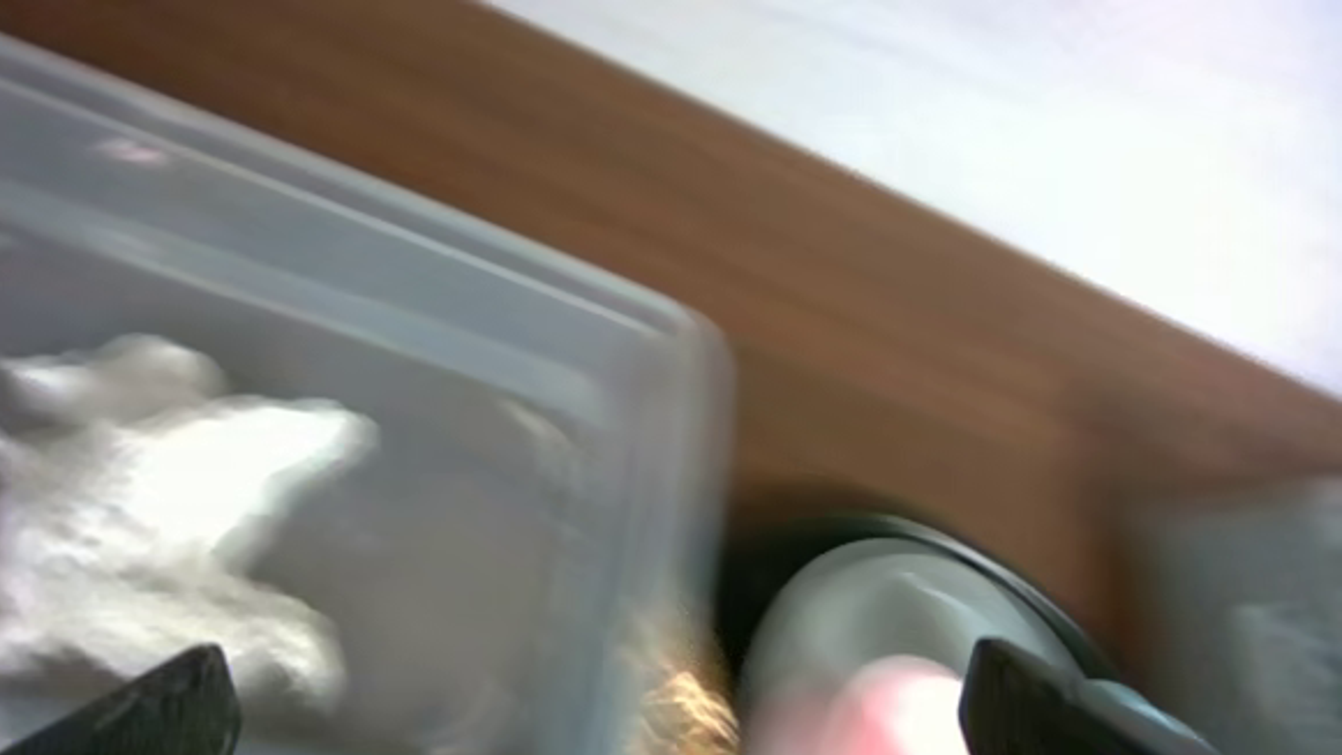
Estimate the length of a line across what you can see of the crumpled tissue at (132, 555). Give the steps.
Physical span ≈ 12.2 cm
Opposite edges: (118, 677), (158, 337)
Span in the image = √((158 − 118)² + (677 − 337)²) = 342 px
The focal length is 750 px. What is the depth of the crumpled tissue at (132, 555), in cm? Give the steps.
Distance from the camera = focal length × physical span / span in the image = 750 × 12.2 / 342 = 26.8 cm
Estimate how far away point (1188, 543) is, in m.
0.44
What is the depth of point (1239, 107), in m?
0.39
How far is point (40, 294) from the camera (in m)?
0.29
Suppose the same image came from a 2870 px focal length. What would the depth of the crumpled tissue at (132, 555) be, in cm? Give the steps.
Distance from the camera = focal length × physical span / span in the image = 2870 × 12.2 / 342 = 102.4 cm
